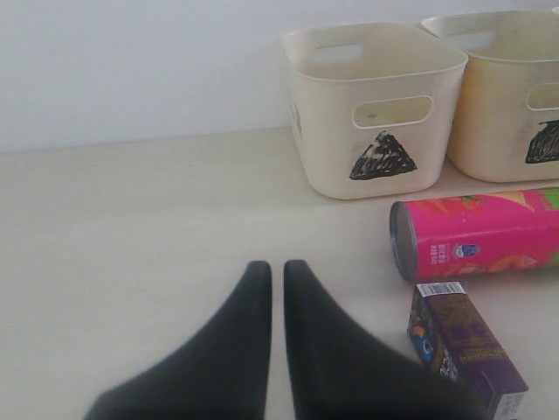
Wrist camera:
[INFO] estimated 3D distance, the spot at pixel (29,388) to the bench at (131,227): 20 centimeters
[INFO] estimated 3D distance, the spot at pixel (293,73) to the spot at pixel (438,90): 15 centimeters
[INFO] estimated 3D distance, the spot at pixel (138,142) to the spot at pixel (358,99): 40 centimeters
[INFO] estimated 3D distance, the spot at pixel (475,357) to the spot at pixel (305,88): 29 centimeters
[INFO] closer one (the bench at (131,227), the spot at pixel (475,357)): the spot at pixel (475,357)
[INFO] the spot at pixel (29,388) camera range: 31 centimeters
